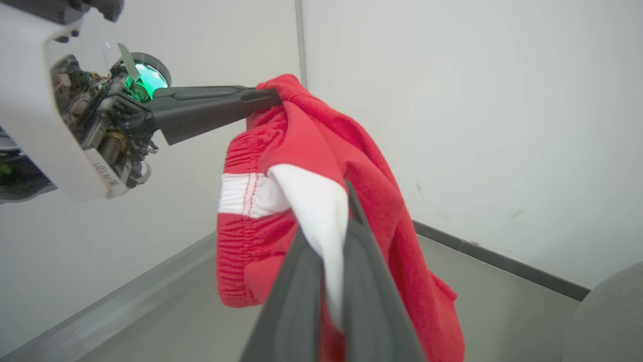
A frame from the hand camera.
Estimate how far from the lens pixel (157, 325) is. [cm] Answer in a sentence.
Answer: Seen from the camera, pixel (157, 325) lies at a depth of 65.6 centimeters.
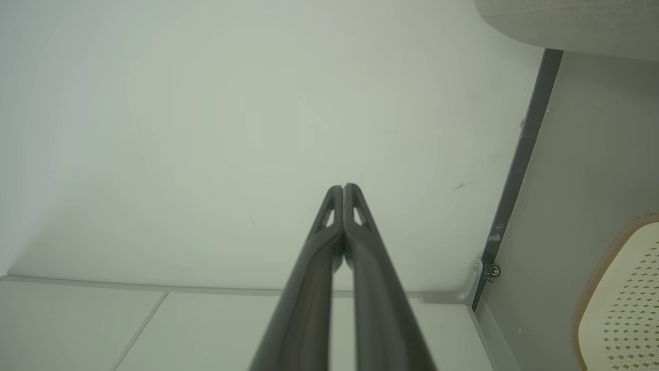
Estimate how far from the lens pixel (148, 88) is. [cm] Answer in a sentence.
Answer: Seen from the camera, pixel (148, 88) lies at a depth of 74.0 centimeters.
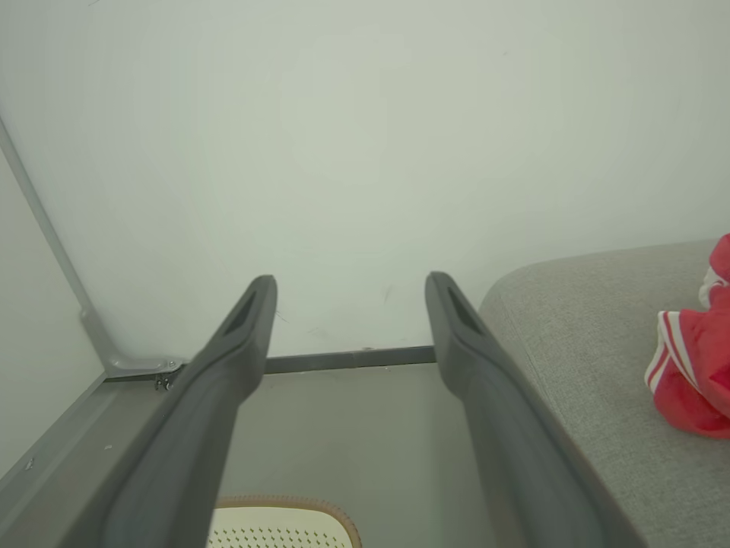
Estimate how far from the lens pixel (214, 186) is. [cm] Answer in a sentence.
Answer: Seen from the camera, pixel (214, 186) lies at a depth of 78.3 centimeters.
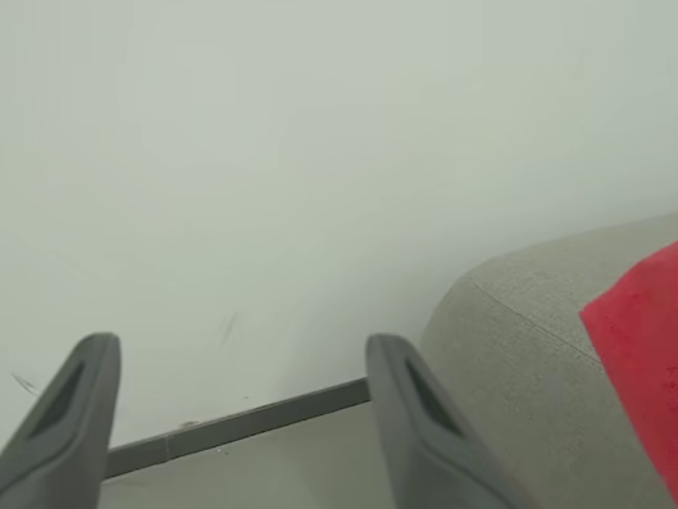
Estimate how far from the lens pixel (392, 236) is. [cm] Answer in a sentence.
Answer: Seen from the camera, pixel (392, 236) lies at a depth of 93.4 centimeters.
